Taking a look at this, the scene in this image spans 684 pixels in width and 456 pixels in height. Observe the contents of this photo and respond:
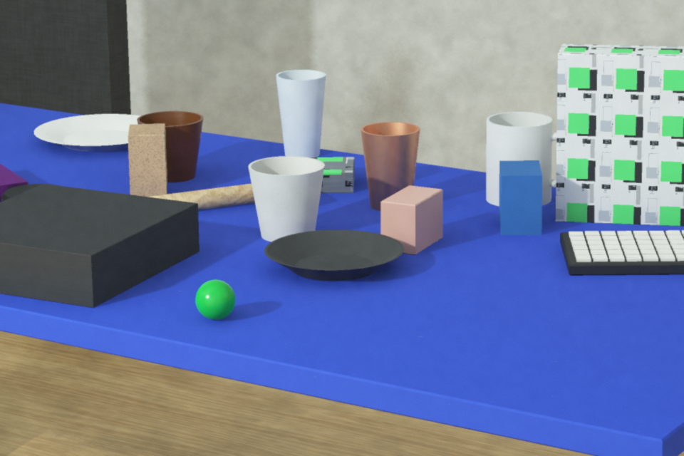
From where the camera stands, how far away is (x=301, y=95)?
3.018m

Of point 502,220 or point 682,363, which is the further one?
point 502,220

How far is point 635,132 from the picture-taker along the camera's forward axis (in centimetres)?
269.4

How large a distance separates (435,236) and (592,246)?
0.637 feet

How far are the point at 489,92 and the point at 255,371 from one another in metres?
2.998

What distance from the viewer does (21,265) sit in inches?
97.34

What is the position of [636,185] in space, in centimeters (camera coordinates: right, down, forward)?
(35.7, -5.1, 271.3)

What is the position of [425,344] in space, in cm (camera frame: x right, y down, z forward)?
(8.6, 12.0, 231.5)

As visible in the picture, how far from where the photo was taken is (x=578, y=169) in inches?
107.09

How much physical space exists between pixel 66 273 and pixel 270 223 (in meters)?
0.312

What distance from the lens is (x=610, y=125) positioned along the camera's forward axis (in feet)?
8.851

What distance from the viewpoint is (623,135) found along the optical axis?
2.698 metres

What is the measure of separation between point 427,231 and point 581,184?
216mm

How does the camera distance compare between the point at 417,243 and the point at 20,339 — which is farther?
the point at 20,339

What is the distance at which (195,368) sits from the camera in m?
2.328

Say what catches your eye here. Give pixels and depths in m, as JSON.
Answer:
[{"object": "cup", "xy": [286, 194], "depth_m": 2.644}]

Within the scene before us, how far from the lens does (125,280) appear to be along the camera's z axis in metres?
2.498

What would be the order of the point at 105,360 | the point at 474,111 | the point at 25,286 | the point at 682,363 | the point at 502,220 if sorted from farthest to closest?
the point at 474,111 > the point at 105,360 > the point at 502,220 > the point at 25,286 > the point at 682,363
